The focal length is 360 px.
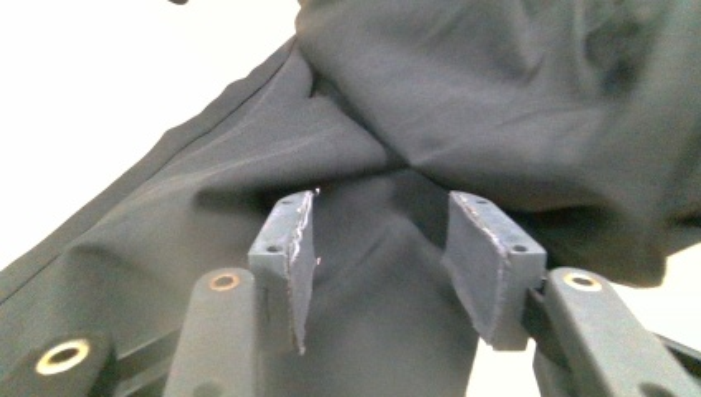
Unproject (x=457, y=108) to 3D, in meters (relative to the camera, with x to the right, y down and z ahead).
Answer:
(0.039, -0.032, 0.130)

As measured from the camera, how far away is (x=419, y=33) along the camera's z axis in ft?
0.489

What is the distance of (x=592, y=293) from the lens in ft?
0.208

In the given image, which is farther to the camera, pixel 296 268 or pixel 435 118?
pixel 435 118

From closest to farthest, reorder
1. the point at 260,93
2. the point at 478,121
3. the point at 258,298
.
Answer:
1. the point at 258,298
2. the point at 478,121
3. the point at 260,93

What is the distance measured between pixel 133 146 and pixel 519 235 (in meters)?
0.181

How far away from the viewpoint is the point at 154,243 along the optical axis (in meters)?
0.126

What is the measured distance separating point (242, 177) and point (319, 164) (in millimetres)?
29

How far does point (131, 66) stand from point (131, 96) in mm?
26

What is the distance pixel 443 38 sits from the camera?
0.475ft

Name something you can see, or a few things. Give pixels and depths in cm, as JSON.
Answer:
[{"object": "creased fabric", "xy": [372, 273], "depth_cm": 11.7}]

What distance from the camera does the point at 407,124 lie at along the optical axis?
135mm

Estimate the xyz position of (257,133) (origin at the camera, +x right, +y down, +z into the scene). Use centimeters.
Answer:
(-4.2, -2.9, 16.2)

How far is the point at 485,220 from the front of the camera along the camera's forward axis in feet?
0.274

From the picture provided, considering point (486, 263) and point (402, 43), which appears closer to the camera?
point (486, 263)

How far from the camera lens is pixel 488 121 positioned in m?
0.122

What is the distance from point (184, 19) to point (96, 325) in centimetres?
20.1

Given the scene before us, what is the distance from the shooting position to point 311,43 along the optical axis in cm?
17.3
